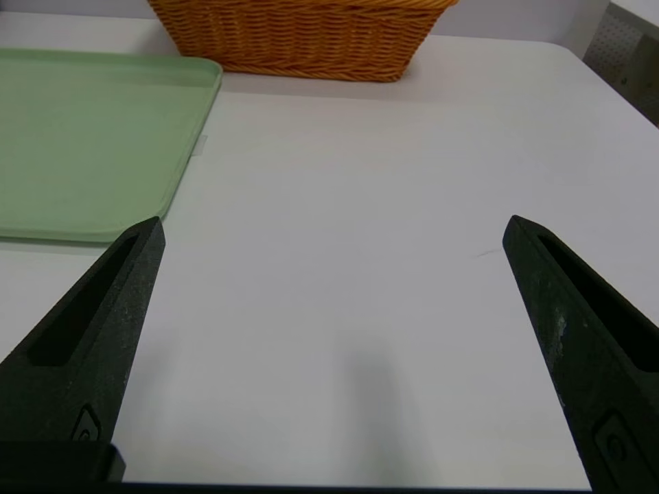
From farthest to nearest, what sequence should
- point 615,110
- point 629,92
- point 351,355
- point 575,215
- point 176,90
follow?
point 629,92 > point 615,110 > point 176,90 > point 575,215 > point 351,355

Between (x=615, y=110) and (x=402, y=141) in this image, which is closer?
(x=402, y=141)

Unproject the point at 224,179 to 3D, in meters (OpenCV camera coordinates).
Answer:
(-0.073, -0.047, 0.307)

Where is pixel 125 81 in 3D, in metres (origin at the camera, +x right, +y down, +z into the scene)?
(-0.191, -0.154, 0.401)

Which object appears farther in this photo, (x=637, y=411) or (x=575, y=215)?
(x=575, y=215)

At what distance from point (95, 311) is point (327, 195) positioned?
0.228 meters

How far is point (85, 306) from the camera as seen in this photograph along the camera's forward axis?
83 millimetres

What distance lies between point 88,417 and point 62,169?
0.912ft

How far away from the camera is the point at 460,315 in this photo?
237mm

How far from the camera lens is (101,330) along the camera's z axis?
0.077 m

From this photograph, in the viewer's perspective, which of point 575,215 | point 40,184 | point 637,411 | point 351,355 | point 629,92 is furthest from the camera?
point 629,92

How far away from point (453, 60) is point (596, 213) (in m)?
0.274

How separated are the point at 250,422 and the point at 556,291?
0.134 m

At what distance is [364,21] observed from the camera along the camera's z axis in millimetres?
392

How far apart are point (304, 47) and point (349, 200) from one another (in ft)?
0.650

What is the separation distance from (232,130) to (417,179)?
0.153m

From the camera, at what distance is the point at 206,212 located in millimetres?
279

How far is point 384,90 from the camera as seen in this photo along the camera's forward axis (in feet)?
1.439

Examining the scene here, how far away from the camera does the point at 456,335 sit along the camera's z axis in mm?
227

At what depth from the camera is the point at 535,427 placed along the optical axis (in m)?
0.195

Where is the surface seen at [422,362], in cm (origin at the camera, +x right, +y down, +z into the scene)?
(4.3, 5.5, 21.4)

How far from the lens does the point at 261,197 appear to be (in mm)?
295

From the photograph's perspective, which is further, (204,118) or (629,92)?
(629,92)
